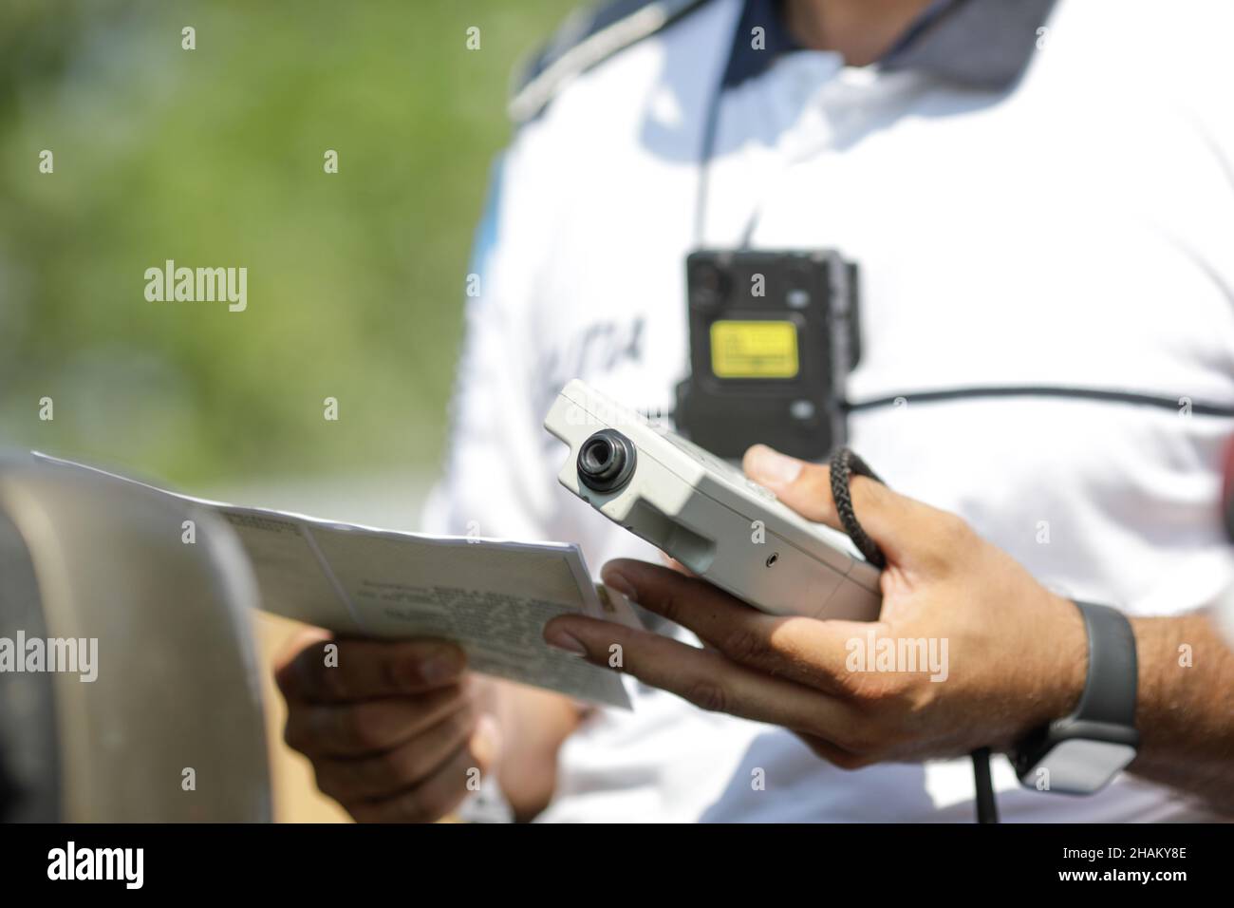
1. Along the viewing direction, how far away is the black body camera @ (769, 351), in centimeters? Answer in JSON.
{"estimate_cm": 91.1}
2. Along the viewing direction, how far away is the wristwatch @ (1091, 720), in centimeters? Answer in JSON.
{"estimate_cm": 76.8}
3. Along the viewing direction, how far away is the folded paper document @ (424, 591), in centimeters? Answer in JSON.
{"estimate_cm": 75.9}
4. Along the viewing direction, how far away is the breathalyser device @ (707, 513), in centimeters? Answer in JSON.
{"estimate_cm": 67.5}
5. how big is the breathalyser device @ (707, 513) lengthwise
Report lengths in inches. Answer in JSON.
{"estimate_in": 4.8}
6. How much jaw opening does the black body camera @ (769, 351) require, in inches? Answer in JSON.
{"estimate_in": 2.8}
